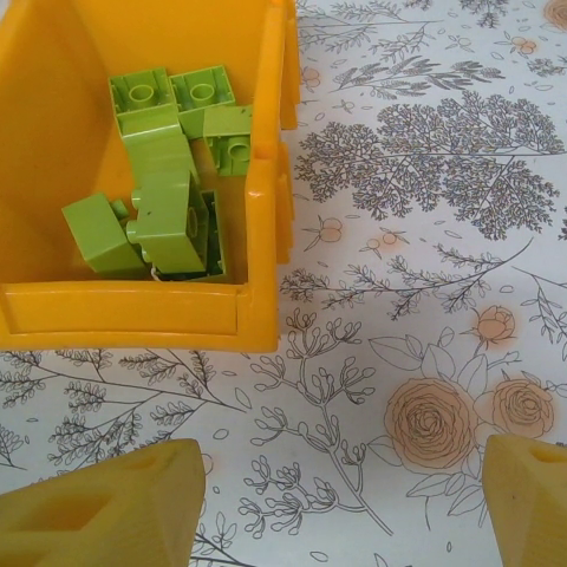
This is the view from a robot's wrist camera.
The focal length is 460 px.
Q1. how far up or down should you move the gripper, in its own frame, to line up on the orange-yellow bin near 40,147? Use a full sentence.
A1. The up/down move of the end effector in its own frame that lines it up with the orange-yellow bin near 40,147 is 4.0 centimetres up.

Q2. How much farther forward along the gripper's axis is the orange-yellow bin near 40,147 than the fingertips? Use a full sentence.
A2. The forward offset of the orange-yellow bin near 40,147 from the gripper's fingertips along the gripper's axis is 14.5 centimetres.

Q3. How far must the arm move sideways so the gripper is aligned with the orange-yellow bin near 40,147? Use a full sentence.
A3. Laterally, the orange-yellow bin near 40,147 lies away from the gripper tips by 13.5 centimetres left.

